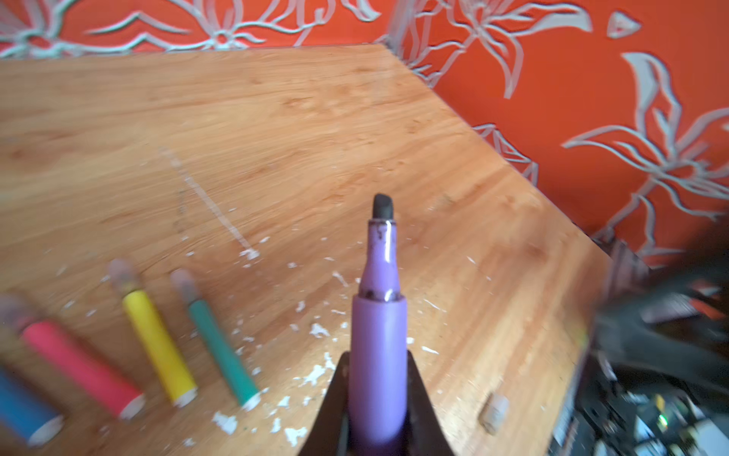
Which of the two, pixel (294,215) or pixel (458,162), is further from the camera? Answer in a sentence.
Pixel (458,162) lies farther out.

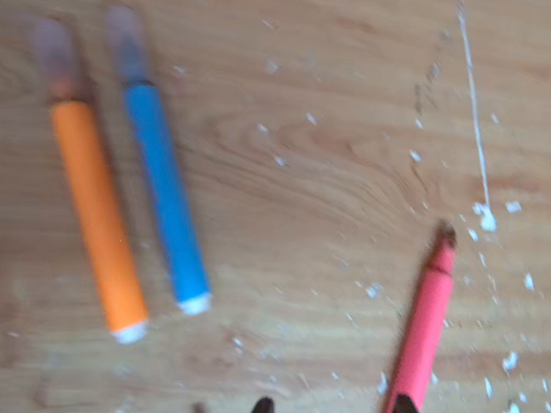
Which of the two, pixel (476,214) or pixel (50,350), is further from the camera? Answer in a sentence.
Pixel (476,214) lies farther out.

